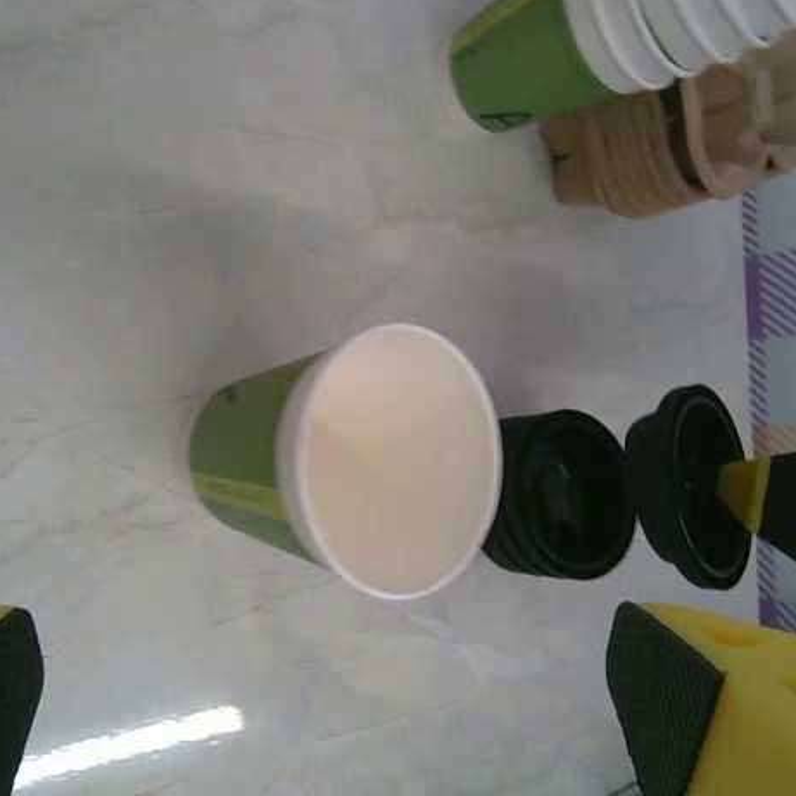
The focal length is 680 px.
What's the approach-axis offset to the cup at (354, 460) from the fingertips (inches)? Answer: The cup at (354, 460) is 7.6 in ahead.
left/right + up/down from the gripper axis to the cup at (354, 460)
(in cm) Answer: Move 1.6 cm right and 9.4 cm down.
